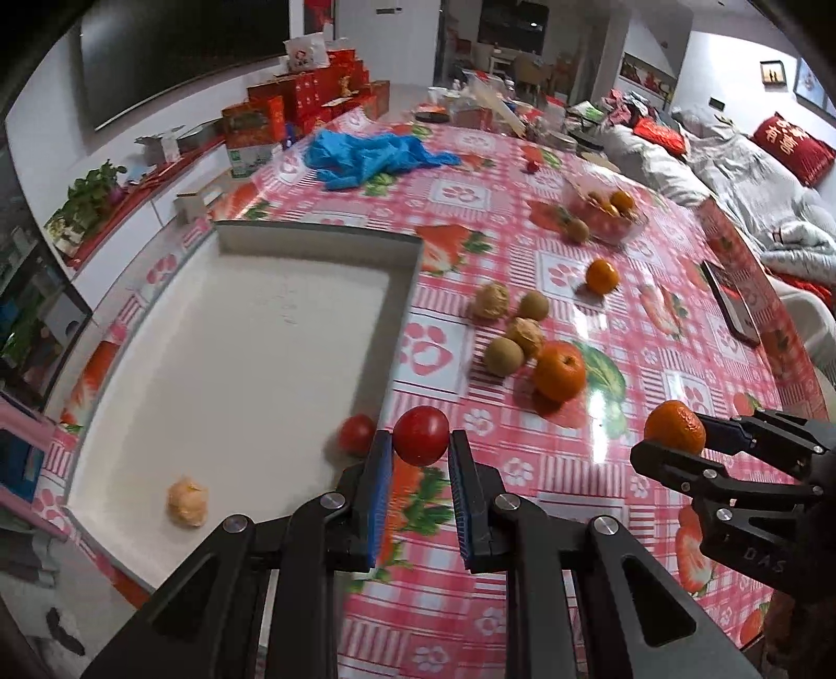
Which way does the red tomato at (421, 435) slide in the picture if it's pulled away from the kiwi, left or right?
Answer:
Left
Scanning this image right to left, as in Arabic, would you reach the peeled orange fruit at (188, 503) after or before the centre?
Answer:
After
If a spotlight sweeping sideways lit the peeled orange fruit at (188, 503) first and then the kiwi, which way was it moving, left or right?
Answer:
Right
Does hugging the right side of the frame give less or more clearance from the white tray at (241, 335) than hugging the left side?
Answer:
More
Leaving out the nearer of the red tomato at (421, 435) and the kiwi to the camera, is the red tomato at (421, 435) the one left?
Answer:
No
